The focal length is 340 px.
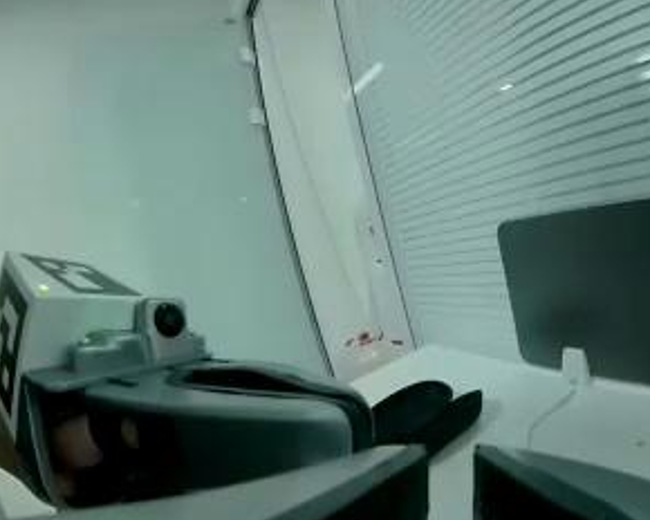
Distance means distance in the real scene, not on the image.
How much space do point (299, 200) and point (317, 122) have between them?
0.430 metres

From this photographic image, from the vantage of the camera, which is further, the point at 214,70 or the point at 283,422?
the point at 214,70

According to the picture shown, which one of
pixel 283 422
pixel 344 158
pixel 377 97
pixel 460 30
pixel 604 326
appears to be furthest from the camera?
pixel 344 158

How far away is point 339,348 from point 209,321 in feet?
1.948

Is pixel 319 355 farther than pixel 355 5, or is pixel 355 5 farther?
pixel 319 355

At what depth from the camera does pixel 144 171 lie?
137.6cm

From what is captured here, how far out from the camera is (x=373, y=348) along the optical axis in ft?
5.551

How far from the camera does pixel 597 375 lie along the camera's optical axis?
12.61 inches

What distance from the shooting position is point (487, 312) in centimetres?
52.6

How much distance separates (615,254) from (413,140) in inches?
17.01

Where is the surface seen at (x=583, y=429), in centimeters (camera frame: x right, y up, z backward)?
(26.9, -19.0, -26.7)

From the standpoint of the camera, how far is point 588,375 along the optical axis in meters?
0.331

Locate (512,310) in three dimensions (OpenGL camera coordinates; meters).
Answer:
(0.270, -0.074, -0.438)

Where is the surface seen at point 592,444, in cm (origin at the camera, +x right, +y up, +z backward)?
(25.9, -19.4, -24.0)

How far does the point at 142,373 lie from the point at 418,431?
334 millimetres

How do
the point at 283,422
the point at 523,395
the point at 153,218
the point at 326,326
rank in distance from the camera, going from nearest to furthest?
the point at 283,422 → the point at 523,395 → the point at 153,218 → the point at 326,326

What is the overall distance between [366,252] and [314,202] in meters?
0.357

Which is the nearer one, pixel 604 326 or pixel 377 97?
pixel 604 326

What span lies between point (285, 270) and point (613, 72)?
1357mm

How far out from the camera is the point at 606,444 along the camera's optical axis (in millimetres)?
230

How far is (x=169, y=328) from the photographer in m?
0.180

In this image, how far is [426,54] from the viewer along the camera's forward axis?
1.762 ft

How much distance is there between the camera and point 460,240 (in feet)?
1.822
